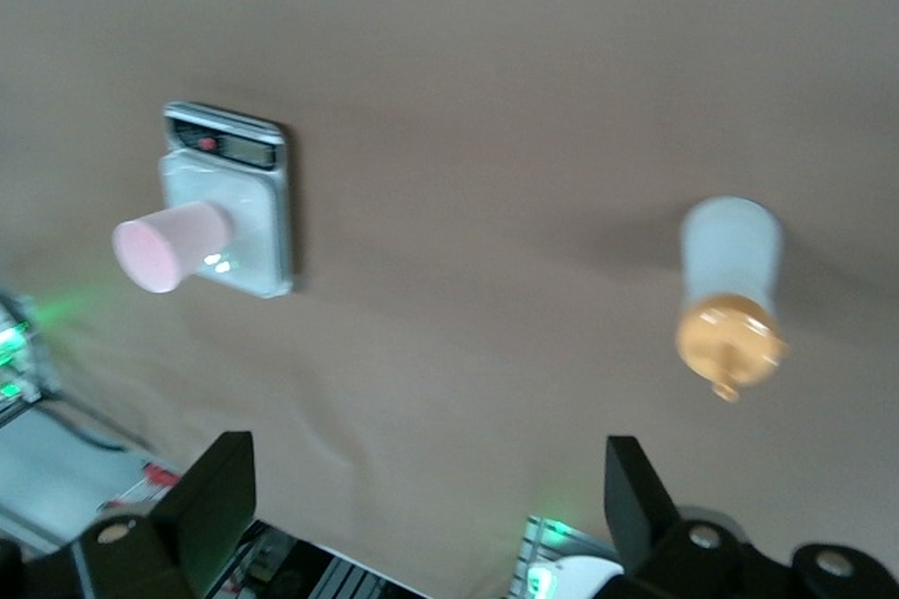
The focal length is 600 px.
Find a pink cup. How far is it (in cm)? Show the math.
Position in the image: (163, 246)
Edges: (164, 211), (185, 277)
Size in pixels = √((185 − 164)² + (277 − 211)²) = 69 px
True size ≈ 6.8 cm
Distance from the camera = focal length × true size / size in pixels = 600 × 6.8 / 69 = 59.1 cm
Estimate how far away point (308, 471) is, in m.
0.838
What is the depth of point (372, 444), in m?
0.762
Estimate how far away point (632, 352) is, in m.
0.559
